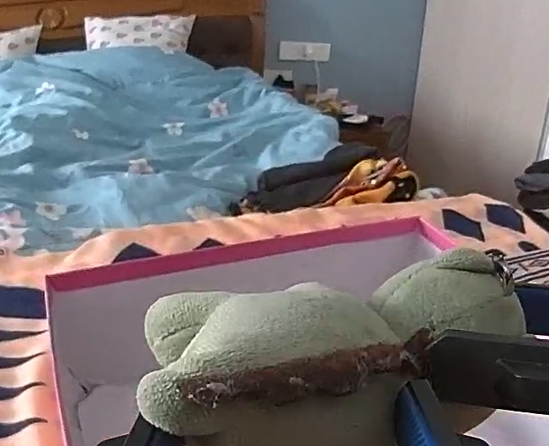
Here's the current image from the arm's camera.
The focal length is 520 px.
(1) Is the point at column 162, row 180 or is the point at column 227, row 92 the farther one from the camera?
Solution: The point at column 227, row 92
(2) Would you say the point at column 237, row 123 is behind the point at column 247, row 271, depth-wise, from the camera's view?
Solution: Yes
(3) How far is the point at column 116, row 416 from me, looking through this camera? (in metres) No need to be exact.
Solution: 0.33 meters
